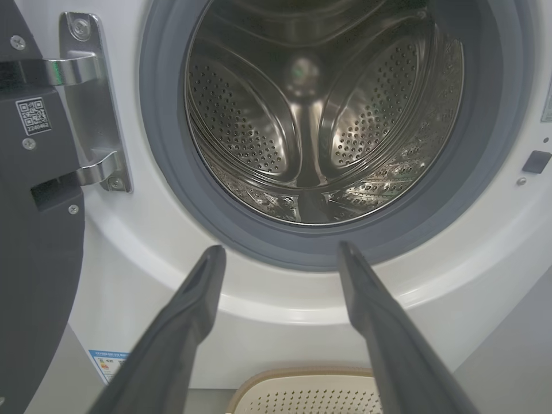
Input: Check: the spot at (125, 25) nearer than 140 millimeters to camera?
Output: No.
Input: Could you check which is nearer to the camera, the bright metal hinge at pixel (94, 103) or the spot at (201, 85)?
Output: The bright metal hinge at pixel (94, 103).
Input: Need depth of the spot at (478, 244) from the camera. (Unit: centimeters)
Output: Around 30.7 centimeters.
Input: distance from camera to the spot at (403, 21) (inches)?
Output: Around 17.4 inches.
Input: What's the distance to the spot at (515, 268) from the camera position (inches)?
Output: Around 12.2 inches.
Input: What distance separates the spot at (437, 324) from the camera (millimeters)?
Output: Around 369 millimeters.
